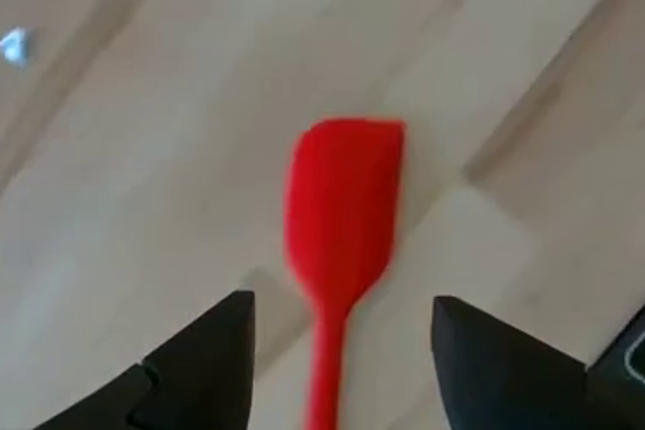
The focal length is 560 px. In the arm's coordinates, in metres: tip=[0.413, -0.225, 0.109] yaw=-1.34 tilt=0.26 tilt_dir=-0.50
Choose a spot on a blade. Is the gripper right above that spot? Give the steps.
Blade: pixel (344, 203)
Where the gripper would land: (269, 239)
Gap right in the picture ≈ 0.025 m
Gap up in the picture ≈ 0.014 m
Picture right, in the arm's axes = (cos(yaw), sin(yaw)) = (cos(-1.34), sin(-1.34)) = (0.229, -0.973)
Picture up, in the arm's axes = (-sin(yaw), cos(yaw)) = (0.973, 0.229)
Move = gap right · picture right + gap up · picture up = 0.025 · (0.229, -0.973) + 0.014 · (0.973, 0.229) = (0.019, -0.021) m
New position = tip + move = (0.413, -0.225) + (0.019, -0.021) = (0.432, -0.246) m
Length of the move = √(0.019² + (-0.021)²) = 0.028 m
Lined up (within 0.02 m)? 0.028 ≥ 0.02, so no
